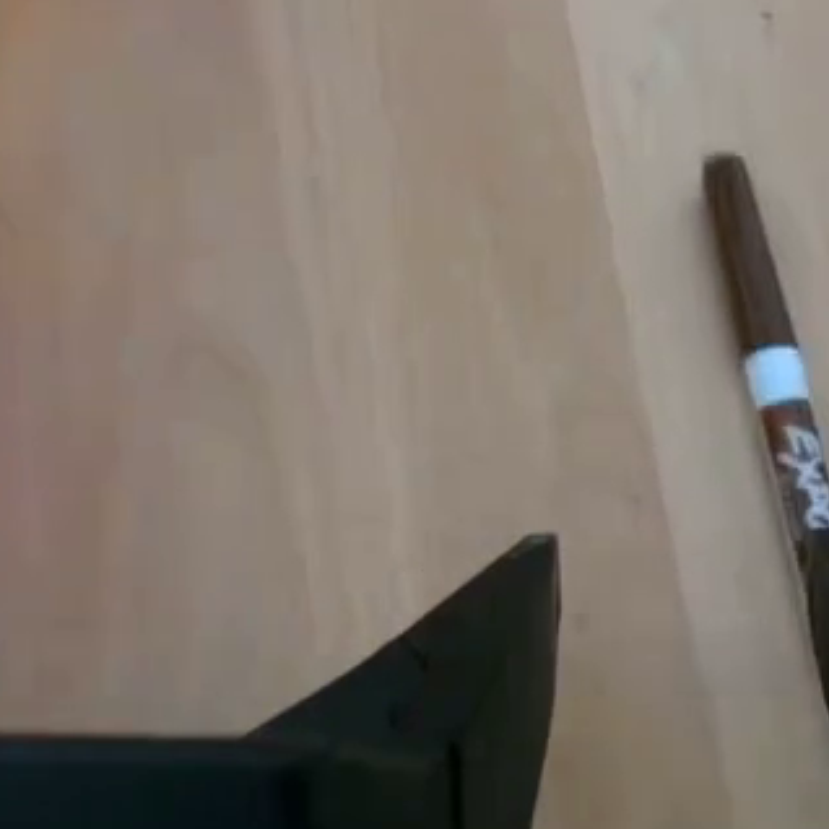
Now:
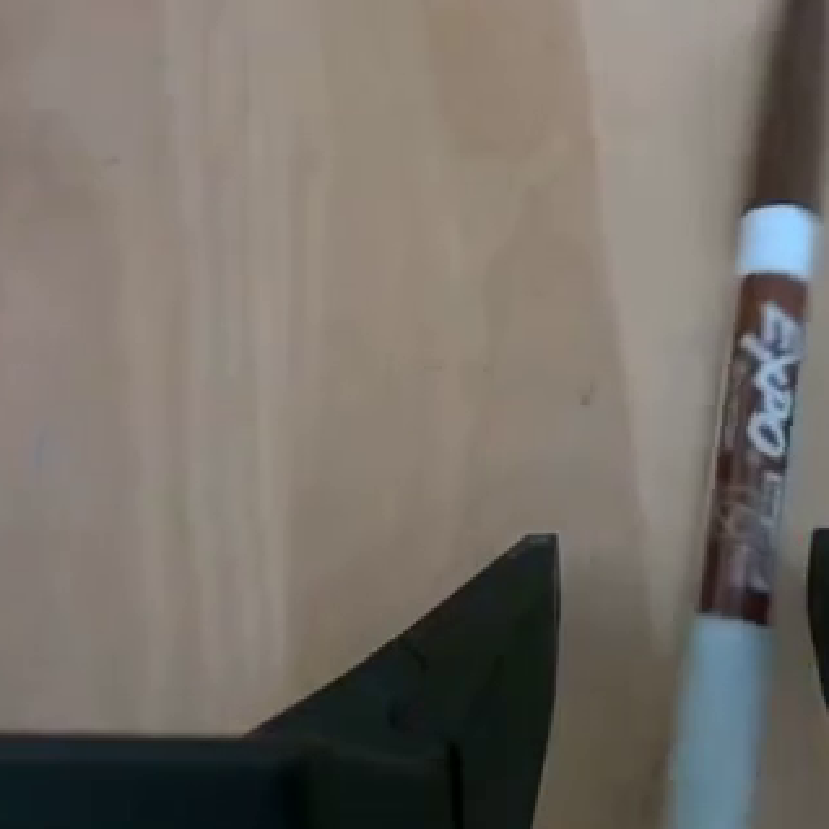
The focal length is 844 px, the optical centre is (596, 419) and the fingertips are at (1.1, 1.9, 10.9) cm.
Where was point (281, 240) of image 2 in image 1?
[395, 398]
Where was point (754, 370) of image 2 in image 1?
[797, 476]
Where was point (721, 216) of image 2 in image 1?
[726, 361]
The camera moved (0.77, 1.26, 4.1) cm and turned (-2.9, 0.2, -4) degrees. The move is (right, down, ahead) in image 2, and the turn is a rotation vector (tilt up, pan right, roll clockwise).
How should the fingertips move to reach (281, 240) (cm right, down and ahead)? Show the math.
Same point in image 1: (395, 398)
Lens distortion: small
Without the rotation = (395, 398) rotated by (2.9, -0.2, 4) degrees = (395, 341)
Disparity in x = 395 - 281 = 114 px
Pixels from centre = 395 - 596 = -201 px
Depth = (focal length * move right - pixels from centre * move ahead) / disparity = (844 * 0.77 - (-201) * 4.1) / 114 = (649.88 - (-824.1)) / 114 = 1473.98 / 114 = 12.9 cm
Right of the camera = (x - centre x) * depth / focal length = (281 - 596) * 12.9 / 844 = -4.8 cm
Down from the camera = (y - centre y) * depth / focal length = (240 - 419) * 12.9 / 844 = -2.7 cm
Offset = (right, down, depth) - fingertips = (-4.8, -2.7, 12.9) - (1.1, 1.9, 10.9) = (-5.9, -4.6, 2.0) cm
Would the fingertips close on that exact spot? no
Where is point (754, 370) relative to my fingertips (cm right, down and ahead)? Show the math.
Same point in image 1: (797, 476)
Lens distortion: small
Without the rotation = (797, 476) rotated by (2.9, -0.2, 4) degrees = (790, 447)
Disparity in y = 447 - 370 = 77 px
Pixels from centre = 447 - 419 = 28 px
Depth = (focal length * move down - pixels from centre * move ahead) / disparity = (844 * 1.26 - 28 * 4.1) / 77 = (1063.44 - 114.8) / 77 = 948.64 / 77 = 12.3 cm
Right of the camera = (x - centre x) * depth / focal length = (754 - 596) * 12.3 / 844 = 2.3 cm
Down from the camera = (y - centre y) * depth / focal length = (370 - 419) * 12.3 / 844 = -0.7 cm
Offset = (right, down, depth) - fingertips = (2.3, -0.7, 12.3) - (1.1, 1.9, 10.9) = (1.2, -2.6, 1.4) cm
Would the fingertips close on that exact spot? no
